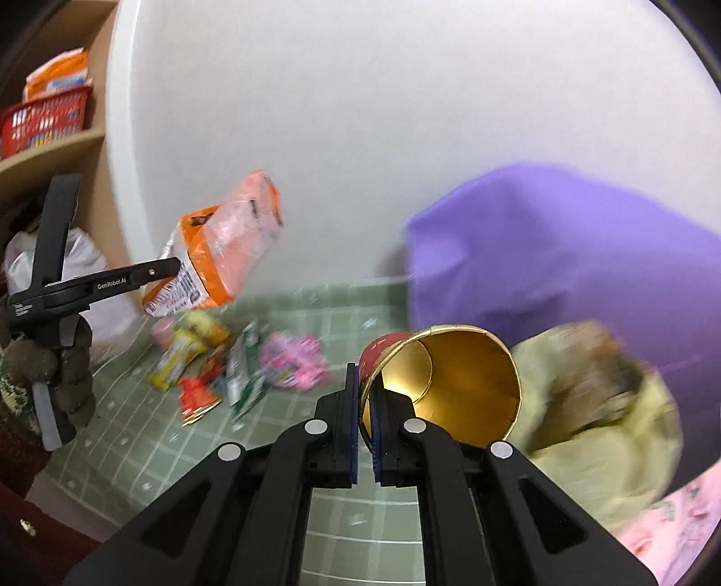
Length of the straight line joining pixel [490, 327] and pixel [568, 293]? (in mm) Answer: 110 millimeters
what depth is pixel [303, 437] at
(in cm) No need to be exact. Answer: 7 centimeters
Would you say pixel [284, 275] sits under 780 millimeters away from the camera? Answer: Yep
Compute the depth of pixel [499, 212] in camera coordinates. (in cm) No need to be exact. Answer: 29 centimeters
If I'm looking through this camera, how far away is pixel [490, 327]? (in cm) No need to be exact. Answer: 32 centimeters
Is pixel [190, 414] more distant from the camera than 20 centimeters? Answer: Yep
